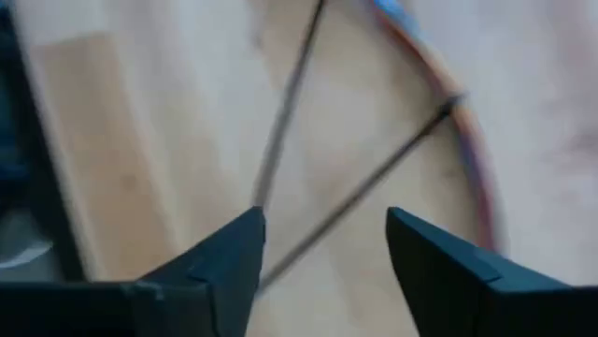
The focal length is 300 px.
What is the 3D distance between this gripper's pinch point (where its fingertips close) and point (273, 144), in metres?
0.088

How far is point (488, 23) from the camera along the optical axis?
19.0 centimetres

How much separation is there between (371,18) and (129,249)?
0.676 ft

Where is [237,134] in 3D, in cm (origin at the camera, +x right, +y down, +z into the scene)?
(-3.8, -2.1, 18.6)

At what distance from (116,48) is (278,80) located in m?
0.104

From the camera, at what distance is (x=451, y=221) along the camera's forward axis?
7.31 inches

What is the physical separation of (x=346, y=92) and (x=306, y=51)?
0.115 ft

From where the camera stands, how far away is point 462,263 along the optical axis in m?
0.066

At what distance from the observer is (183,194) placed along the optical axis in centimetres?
18.4

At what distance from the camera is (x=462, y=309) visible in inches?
2.54

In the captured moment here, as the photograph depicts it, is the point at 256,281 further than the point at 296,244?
No

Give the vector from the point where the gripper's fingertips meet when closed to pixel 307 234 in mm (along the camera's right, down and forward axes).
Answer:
(-5, 21, 75)

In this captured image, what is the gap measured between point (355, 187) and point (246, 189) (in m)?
0.067

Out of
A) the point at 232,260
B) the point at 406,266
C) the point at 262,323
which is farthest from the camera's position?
the point at 262,323

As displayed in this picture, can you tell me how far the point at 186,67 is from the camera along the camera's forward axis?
0.614ft

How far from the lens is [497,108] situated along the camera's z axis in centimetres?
18.9

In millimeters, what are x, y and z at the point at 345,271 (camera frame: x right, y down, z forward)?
(28, 62, 184)

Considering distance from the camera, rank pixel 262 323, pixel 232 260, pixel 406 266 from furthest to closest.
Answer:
pixel 262 323 → pixel 406 266 → pixel 232 260

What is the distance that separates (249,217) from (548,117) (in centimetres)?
20.3

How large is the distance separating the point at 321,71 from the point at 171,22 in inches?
3.89

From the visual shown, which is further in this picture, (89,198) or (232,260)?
(89,198)

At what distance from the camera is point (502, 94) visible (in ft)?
0.620

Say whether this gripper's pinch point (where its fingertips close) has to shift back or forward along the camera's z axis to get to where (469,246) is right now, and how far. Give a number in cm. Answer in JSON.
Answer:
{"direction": "back", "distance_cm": 3.4}

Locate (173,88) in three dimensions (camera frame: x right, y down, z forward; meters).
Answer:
(-0.078, -0.050, 0.187)

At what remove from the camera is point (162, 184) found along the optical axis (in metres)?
0.184

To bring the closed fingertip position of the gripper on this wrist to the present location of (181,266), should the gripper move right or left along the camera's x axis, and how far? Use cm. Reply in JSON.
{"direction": "left", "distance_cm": 3.5}

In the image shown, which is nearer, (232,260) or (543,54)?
(232,260)
